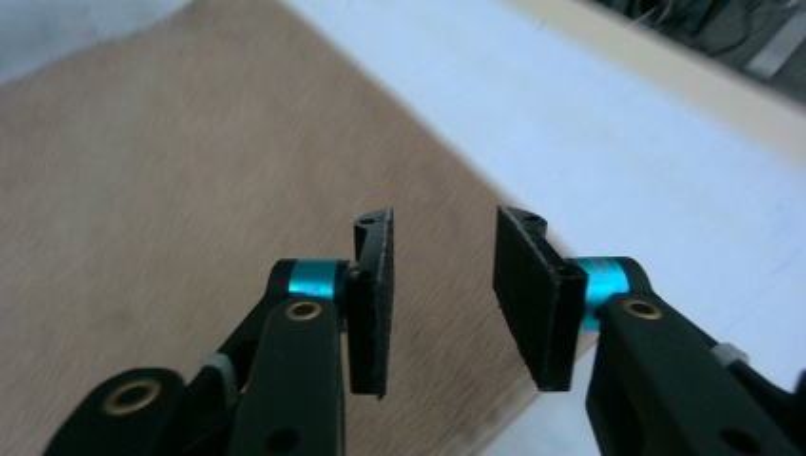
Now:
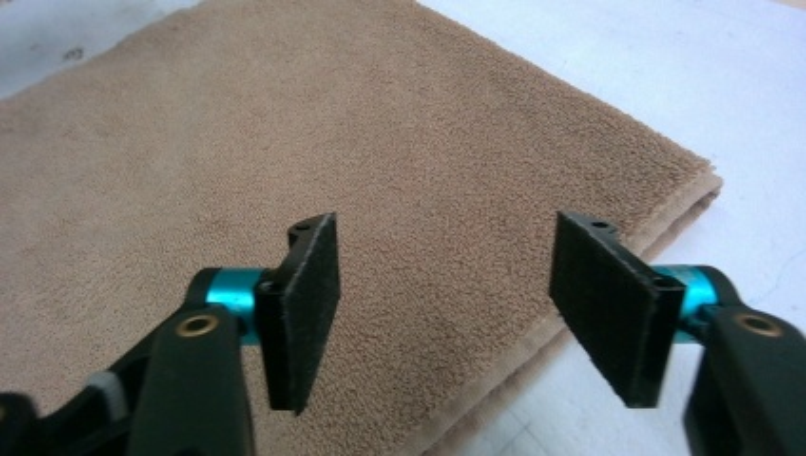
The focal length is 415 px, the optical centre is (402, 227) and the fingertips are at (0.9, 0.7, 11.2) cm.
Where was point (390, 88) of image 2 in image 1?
[322, 168]
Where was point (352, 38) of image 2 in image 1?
[291, 101]
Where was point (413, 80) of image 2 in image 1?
[345, 162]
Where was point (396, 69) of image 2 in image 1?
[329, 145]
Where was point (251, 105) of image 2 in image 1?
[178, 168]
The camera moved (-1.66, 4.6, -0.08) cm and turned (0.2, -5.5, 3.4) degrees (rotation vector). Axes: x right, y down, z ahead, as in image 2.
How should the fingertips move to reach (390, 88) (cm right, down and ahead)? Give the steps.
Match in image 1: (322, 168)
Lens distortion: small
With the camera's turn undone = (322, 168) rotated by (-0.2, 5.5, -3.4) degrees = (359, 174)
Shift in y = 174 - 88 = 86 px
Pixels from centre = 174 - 227 = -53 px
Depth = (focal length * move down - pixels from centre * move ahead) / shift = (415 * 4.6 - (-53) * (-0.08)) / 86 = (1909 - 4.24) / 86 = 1904.76 / 86 = 22.1 cm
Right of the camera = (x - centre x) * depth / focal length = (390 - 402) * 22.1 / 415 = -0.6 cm
Down from the camera = (y - centre y) * depth / focal length = (88 - 227) * 22.1 / 415 = -7.4 cm
Offset = (right, down, depth) - fingertips = (-0.6, -7.4, 22.1) - (0.9, 0.7, 11.2) = (-1.5, -8.1, 10.9) cm
Between the fingers? no
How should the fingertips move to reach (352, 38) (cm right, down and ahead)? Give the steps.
Match in image 1: (291, 101)
Lens distortion: small
With the camera's turn undone = (291, 101) rotated by (-0.2, 5.5, -3.4) degrees = (326, 111)
Shift in y = 111 - 38 = 73 px
Pixels from centre = 111 - 227 = -116 px
Depth = (focal length * move down - pixels from centre * move ahead) / shift = (415 * 4.6 - (-116) * (-0.08)) / 73 = (1909 - 9.28) / 73 = 1899.72 / 73 = 26.0 cm
Right of the camera = (x - centre x) * depth / focal length = (352 - 402) * 26.0 / 415 = -3.1 cm
Down from the camera = (y - centre y) * depth / focal length = (38 - 227) * 26.0 / 415 = -11.8 cm
Offset = (right, down, depth) - fingertips = (-3.1, -11.8, 26.0) - (0.9, 0.7, 11.2) = (-4.0, -12.5, 14.8) cm
Between the fingers? no
